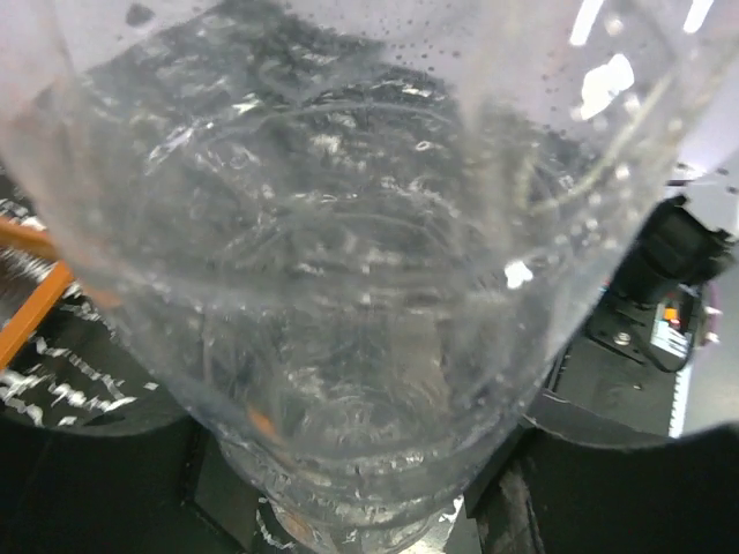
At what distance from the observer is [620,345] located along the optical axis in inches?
19.66

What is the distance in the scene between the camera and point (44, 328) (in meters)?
0.42

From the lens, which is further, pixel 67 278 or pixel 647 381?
pixel 647 381

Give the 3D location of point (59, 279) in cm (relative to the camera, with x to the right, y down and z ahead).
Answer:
(-30.0, -0.1, 42.9)

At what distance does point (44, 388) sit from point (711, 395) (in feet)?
2.19

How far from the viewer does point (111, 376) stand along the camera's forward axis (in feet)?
1.34

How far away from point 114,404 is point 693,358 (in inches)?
23.87

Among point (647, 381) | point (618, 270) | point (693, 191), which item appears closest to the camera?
point (693, 191)

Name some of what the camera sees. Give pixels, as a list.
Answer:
- bottle (348, 290)

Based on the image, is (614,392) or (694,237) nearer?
(694,237)

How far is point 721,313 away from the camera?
55.3 cm

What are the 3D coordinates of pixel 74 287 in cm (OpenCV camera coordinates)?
(-30.0, 0.7, 45.1)

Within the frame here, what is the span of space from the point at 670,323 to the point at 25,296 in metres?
0.70

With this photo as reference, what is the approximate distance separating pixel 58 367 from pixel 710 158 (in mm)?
905

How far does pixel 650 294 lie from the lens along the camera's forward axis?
517 millimetres

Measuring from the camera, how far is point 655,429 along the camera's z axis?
0.45 m

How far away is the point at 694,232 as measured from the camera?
420mm

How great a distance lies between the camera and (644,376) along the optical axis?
48.4 centimetres
